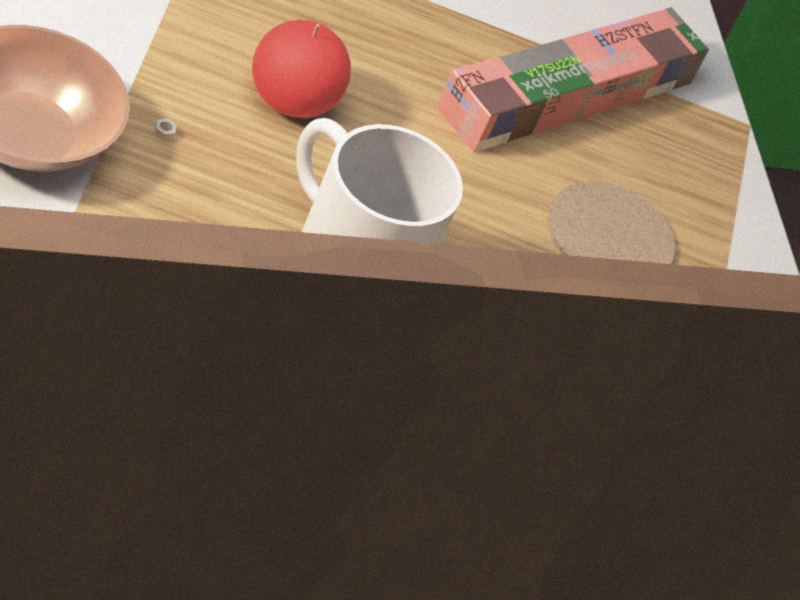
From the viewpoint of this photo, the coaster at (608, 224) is 165 cm away.
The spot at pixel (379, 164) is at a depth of 154 cm.
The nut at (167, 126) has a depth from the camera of 158 cm.
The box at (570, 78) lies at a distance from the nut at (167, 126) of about 29 cm.
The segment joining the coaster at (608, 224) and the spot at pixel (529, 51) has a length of 14 cm.
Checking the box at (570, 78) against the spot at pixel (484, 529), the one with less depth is the spot at pixel (484, 529).
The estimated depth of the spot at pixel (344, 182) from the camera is 154 cm.
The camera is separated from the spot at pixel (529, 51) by 169 cm.
